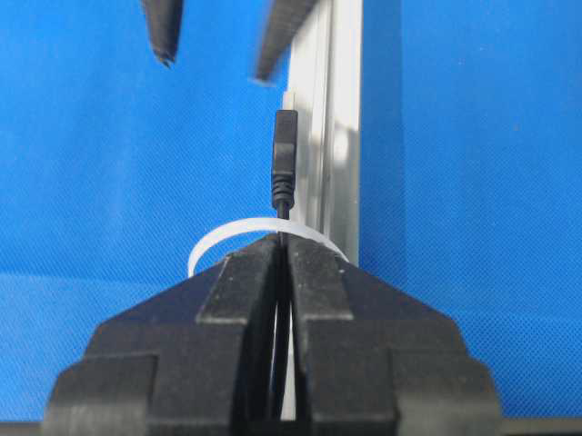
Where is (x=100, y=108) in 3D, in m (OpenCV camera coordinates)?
(-0.085, -0.054, 0.268)

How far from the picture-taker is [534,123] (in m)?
0.271

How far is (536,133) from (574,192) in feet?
0.105

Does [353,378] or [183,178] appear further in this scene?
[183,178]

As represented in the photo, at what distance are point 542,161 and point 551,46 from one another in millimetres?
69

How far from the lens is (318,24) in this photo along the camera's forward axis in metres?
0.261

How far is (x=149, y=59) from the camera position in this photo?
28.1cm

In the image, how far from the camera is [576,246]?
0.799 ft

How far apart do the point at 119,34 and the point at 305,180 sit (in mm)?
132

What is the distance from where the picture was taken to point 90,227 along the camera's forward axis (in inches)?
9.50

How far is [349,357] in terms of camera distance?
76 mm

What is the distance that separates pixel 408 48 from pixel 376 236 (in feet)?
0.342

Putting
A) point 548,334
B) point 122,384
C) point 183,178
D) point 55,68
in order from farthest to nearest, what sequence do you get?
point 55,68
point 183,178
point 548,334
point 122,384

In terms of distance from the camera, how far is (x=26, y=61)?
10.97 inches

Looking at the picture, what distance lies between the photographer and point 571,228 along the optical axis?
24.7cm

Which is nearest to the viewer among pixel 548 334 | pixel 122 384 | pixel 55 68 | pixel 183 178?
pixel 122 384

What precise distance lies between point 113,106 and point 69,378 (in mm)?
217

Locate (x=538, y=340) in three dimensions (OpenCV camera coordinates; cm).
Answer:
(9.6, 4.3, 22.5)

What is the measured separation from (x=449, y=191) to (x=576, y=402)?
0.313ft

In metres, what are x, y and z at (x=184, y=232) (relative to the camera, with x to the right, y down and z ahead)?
(-0.042, 0.003, 0.241)

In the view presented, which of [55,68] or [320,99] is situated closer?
[320,99]

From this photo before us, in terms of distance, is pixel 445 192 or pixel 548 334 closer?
pixel 548 334

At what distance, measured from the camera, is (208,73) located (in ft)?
0.914
